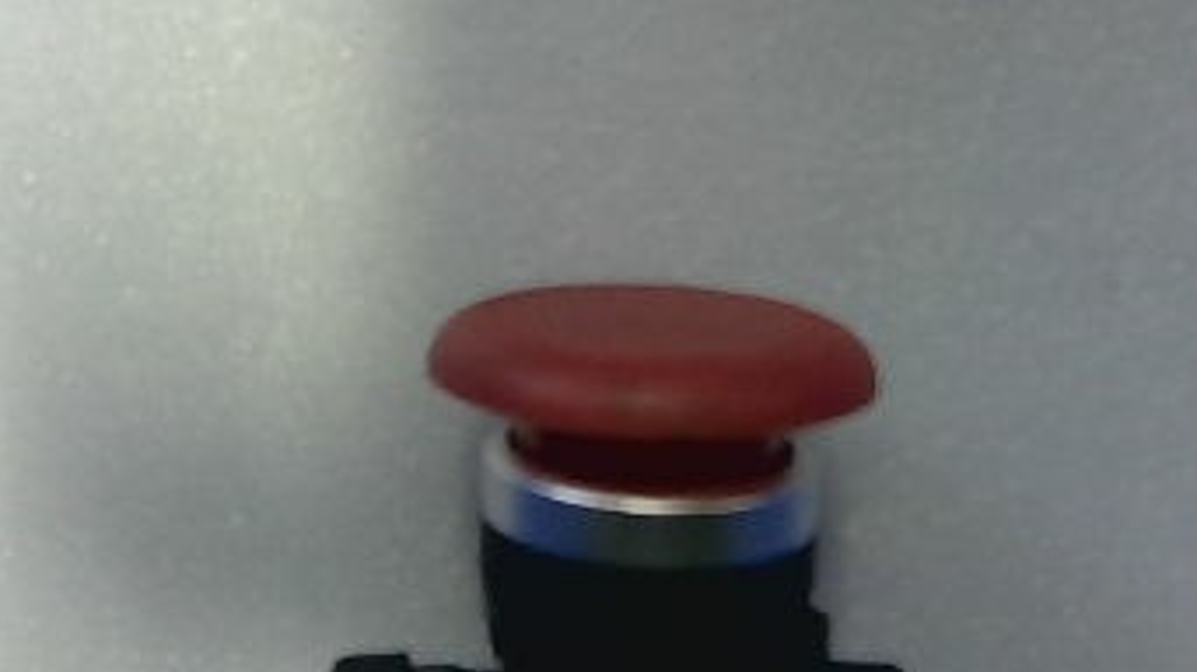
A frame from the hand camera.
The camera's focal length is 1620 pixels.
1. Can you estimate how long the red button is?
40 millimetres
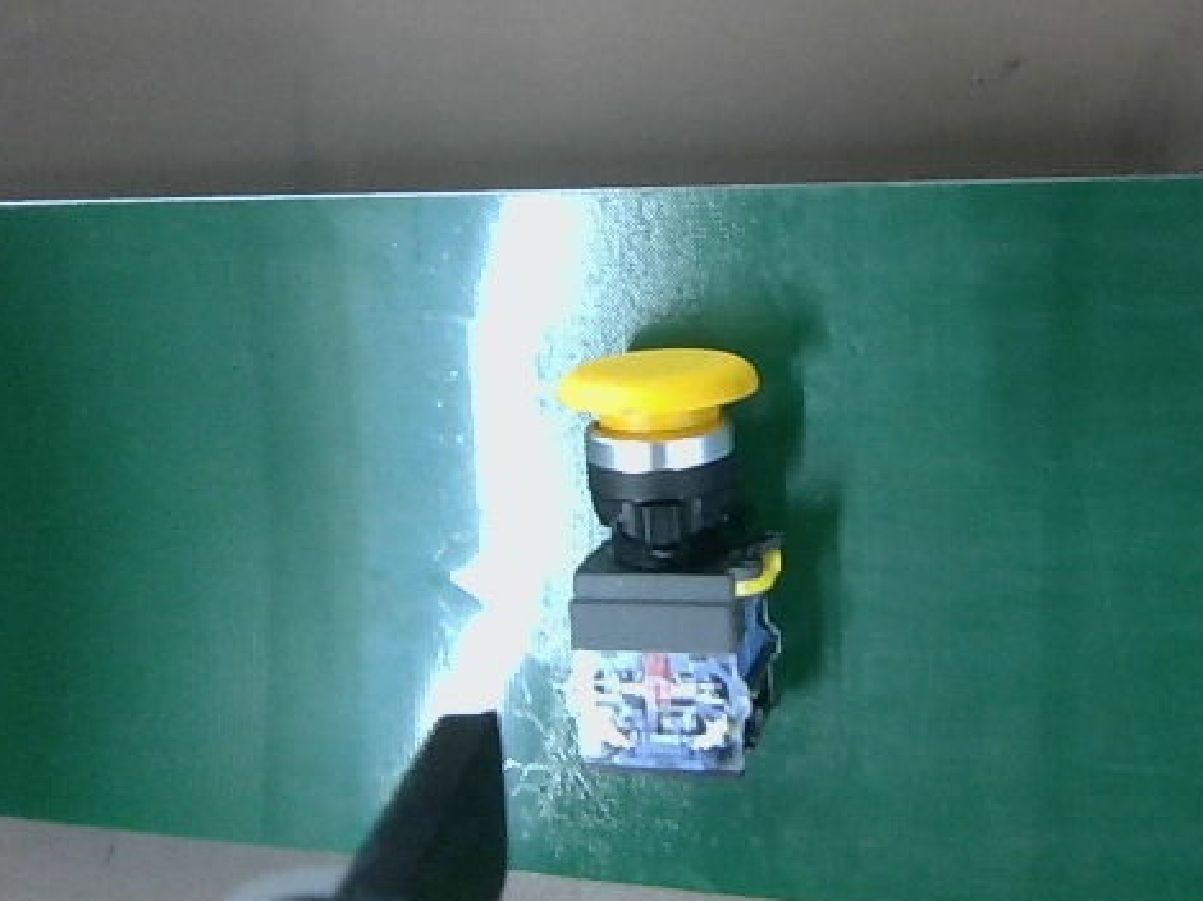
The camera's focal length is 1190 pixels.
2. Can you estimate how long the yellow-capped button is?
38 millimetres
